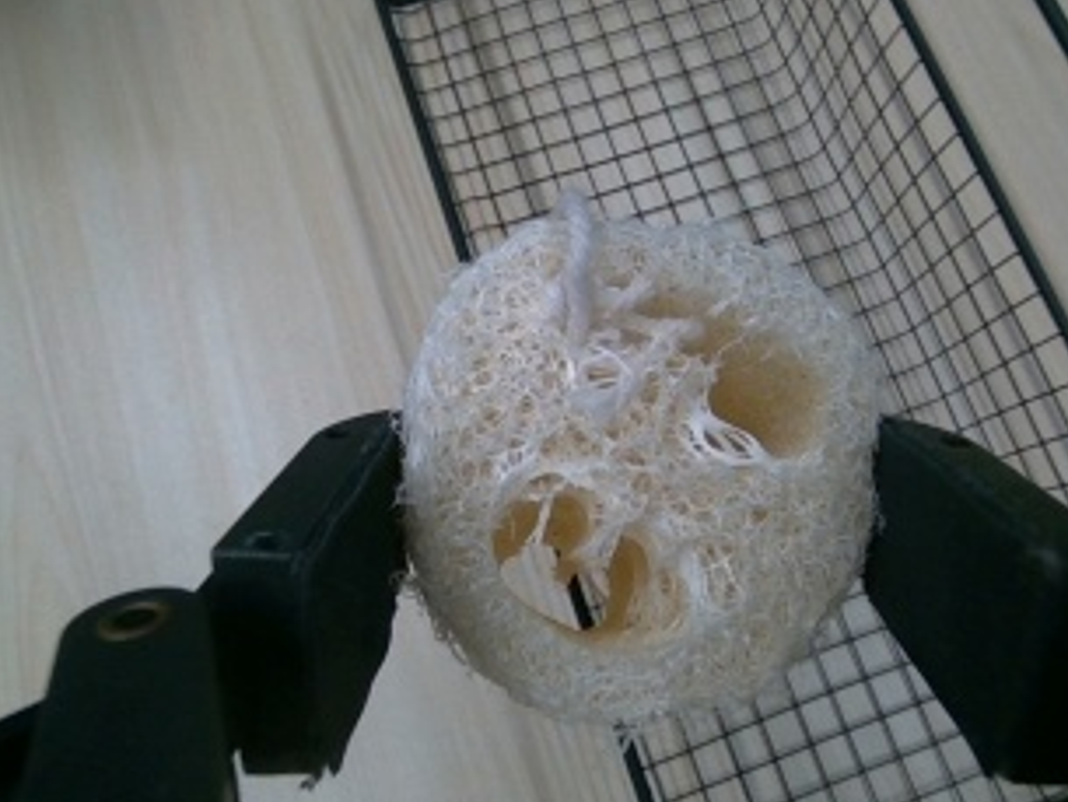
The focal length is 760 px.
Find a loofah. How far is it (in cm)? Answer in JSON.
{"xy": [639, 418], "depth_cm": 8.6}
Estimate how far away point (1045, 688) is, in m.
0.068
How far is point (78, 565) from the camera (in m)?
0.262
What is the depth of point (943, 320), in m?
0.281
